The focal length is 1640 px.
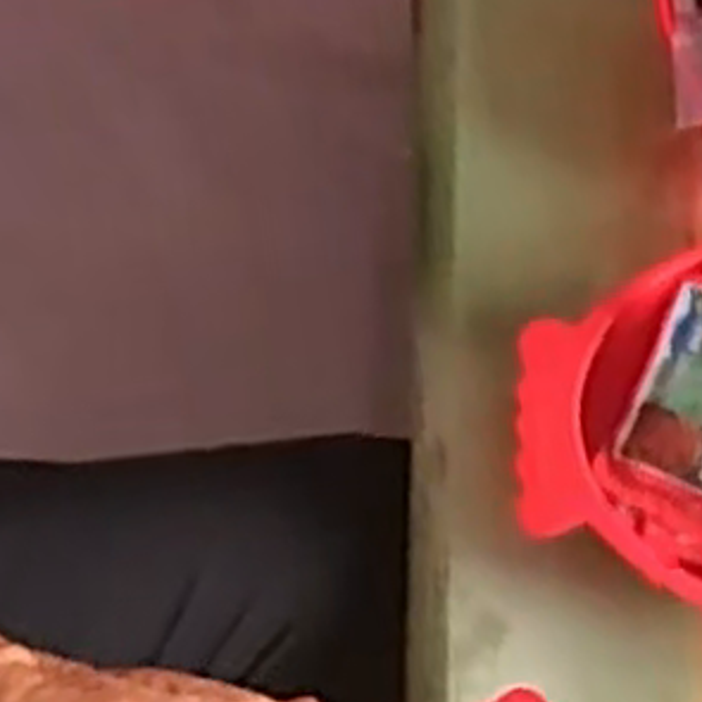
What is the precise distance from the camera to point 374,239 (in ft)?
3.988

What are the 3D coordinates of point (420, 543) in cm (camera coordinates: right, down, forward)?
(2.4, 6.7, 58.2)

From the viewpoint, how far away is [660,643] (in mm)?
559

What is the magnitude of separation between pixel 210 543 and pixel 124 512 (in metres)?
0.032

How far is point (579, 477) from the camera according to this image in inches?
21.12

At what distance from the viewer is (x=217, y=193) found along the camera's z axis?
125.5 centimetres

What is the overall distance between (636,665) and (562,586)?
0.035 metres

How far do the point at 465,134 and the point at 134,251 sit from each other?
0.666 metres

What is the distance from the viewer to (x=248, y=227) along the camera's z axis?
1.248 m

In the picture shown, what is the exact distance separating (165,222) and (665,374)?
30.51 inches

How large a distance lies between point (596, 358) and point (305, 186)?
0.709 meters

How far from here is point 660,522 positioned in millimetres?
531

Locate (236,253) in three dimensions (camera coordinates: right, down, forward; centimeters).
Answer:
(-8.7, -7.5, 124.8)

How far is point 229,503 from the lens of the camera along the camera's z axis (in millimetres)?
598

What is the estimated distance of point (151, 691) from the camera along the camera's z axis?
0.332m

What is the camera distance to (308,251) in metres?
1.230

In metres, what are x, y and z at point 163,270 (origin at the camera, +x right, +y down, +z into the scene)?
(-0.144, -0.062, 1.259)
